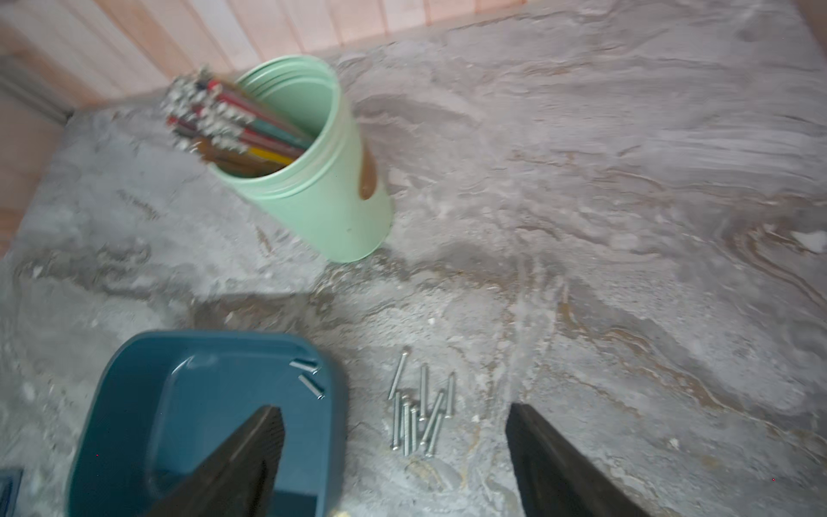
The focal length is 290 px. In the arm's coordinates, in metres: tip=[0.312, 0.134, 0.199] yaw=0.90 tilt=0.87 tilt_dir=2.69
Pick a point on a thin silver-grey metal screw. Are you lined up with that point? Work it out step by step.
Thin silver-grey metal screw: at (406, 350)
Spot straight below the gripper: (450, 395)
Offset right in the image ≈ -0.041 m
Offset up in the image ≈ 0.037 m
Image right, in the arm's axes = (cos(yaw), sin(yaw)) = (cos(0.90), sin(0.90)) = (0.622, 0.783)
Image up, in the arm's axes = (-sin(yaw), cos(yaw)) = (-0.783, 0.622)
Move = offset right · image right + offset up · image up = -0.041 · (0.622, 0.783) + 0.037 · (-0.783, 0.622) = (-0.054, -0.009) m
Target = tip + move = (0.312, 0.134) + (-0.054, -0.009) = (0.258, 0.125) m
Distance to move = √((-0.054)² + (-0.009)²) = 0.055 m
Lined up (within 0.02 m)? 0.055 ≥ 0.02, so no
